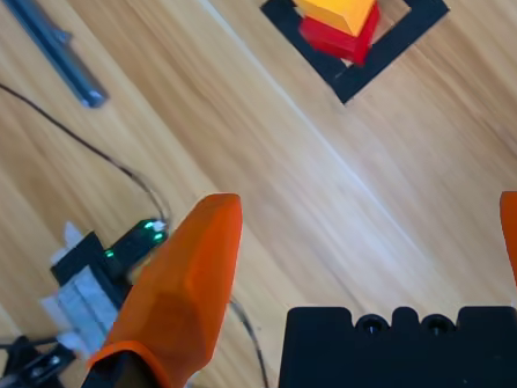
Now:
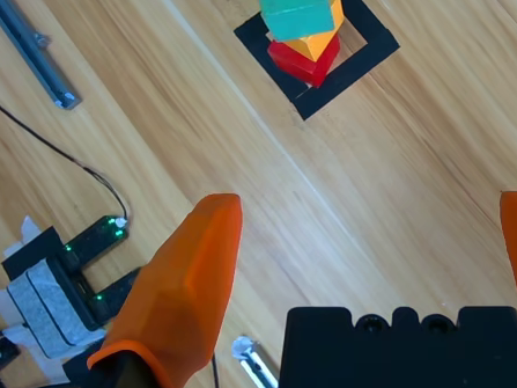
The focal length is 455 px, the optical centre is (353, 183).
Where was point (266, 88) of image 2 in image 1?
[300, 70]
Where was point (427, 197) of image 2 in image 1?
[488, 184]
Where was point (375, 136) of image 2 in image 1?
[425, 117]
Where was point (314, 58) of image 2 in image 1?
[353, 33]
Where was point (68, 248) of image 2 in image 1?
[109, 254]
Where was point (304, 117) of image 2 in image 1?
[344, 101]
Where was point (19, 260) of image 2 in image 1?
[65, 266]
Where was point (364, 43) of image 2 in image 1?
[407, 9]
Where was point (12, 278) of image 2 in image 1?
[60, 284]
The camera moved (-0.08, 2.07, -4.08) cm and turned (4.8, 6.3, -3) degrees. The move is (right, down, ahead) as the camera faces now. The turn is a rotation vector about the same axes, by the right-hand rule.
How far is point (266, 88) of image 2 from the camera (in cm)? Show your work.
Match in image 1: (300, 70)
Lens distortion: small
Corrected for the turn = (300, 70) rotated by (-4.8, -6.3, 3) degrees = (255, 104)
Shift in y = 104 − 88 = 16 px
Pixels from centre = 104 − 183 = -79 px
Depth = (focal length × move down − pixels from centre × move ahead) ÷ shift = (455 × 2.07 − (-79) × (-4.08)) ÷ 16 = (941.85 − 322.32) ÷ 16 = 619.53 ÷ 16 = 38.7 cm
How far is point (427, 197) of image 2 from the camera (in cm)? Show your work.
Match in image 1: (488, 184)
Lens distortion: small
Corrected for the turn = (488, 184) rotated by (-4.8, -6.3, 3) degrees = (434, 227)
Shift in y = 227 − 197 = 30 px
Pixels from centre = 227 − 183 = 44 px
Depth = (focal length × move down − pixels from centre × move ahead) ÷ shift = (455 × 2.07 − 44 × (-4.08)) ÷ 30 = (941.85 − (-179.52)) ÷ 30 = 1121.37 ÷ 30 = 37.4 cm
